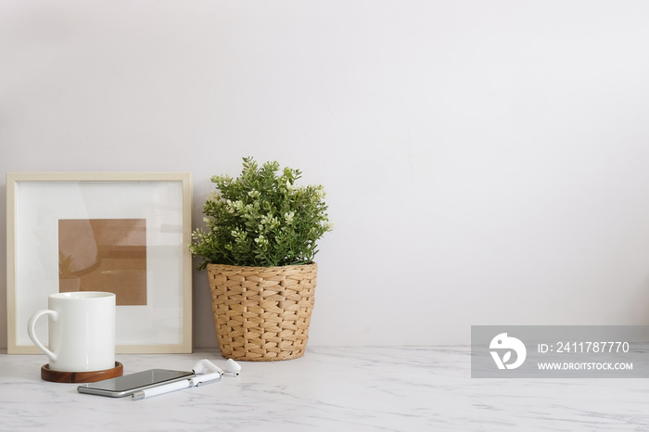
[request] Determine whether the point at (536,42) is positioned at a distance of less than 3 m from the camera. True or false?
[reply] true
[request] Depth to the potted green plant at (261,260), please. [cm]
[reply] 131.8 cm
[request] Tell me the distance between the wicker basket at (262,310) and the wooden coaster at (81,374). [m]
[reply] 0.248 m
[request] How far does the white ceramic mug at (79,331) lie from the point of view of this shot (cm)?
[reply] 121.7 cm
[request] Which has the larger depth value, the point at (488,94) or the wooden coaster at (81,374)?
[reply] the point at (488,94)
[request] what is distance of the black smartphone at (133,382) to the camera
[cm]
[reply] 118.0 cm
